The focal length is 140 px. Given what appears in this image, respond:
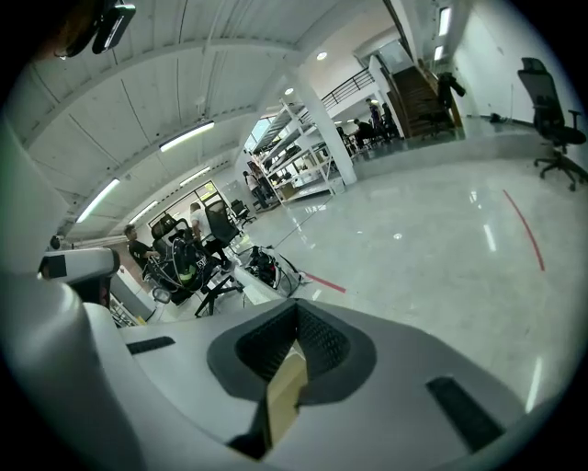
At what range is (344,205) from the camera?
183.3 cm

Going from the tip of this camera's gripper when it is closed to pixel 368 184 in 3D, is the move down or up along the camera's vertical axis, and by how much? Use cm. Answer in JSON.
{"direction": "up", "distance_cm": 83.0}

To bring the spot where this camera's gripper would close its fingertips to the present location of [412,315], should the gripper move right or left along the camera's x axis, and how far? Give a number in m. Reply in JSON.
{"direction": "right", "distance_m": 0.529}

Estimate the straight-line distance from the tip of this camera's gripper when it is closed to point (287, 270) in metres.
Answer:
0.836

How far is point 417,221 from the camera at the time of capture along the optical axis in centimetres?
87.0

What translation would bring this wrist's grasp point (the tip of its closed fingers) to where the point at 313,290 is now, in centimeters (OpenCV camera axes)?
(13.2, 34.1, 80.0)

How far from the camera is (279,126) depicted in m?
2.631

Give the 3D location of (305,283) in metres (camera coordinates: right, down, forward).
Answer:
(0.075, 0.382, 1.001)

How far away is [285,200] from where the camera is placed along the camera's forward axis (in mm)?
3702

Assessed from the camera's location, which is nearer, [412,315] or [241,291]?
[412,315]

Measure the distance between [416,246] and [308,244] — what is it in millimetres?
992

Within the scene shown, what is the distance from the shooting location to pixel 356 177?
2471 millimetres

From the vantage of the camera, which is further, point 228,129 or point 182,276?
point 228,129

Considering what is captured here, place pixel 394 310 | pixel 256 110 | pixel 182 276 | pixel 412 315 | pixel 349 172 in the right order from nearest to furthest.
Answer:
1. pixel 412 315
2. pixel 394 310
3. pixel 182 276
4. pixel 349 172
5. pixel 256 110

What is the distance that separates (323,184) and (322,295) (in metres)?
2.443

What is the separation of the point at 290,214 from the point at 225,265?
5.132 feet

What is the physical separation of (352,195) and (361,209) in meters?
0.572

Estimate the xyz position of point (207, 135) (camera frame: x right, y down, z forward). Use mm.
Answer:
(-2262, -2484, 2775)

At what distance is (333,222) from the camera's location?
1.594 metres

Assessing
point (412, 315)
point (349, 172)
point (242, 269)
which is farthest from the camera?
point (349, 172)

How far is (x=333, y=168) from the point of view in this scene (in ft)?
9.269

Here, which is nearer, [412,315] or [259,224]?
[412,315]

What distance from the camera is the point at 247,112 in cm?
269.6

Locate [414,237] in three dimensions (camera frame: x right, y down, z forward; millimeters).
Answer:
(814, 35, 777)

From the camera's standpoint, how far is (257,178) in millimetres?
4703

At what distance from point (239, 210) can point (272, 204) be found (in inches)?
46.32

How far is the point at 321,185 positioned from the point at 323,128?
112.5 cm
